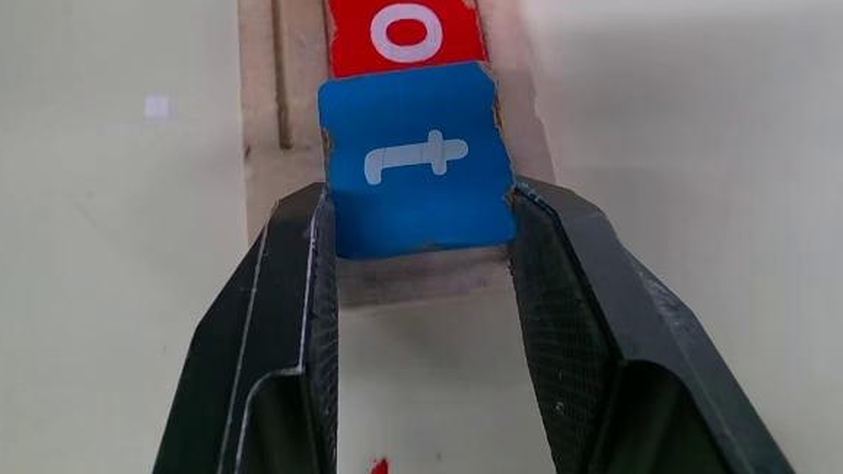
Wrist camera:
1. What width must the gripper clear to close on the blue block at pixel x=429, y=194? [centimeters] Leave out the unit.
3
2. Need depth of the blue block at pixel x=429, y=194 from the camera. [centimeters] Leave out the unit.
10
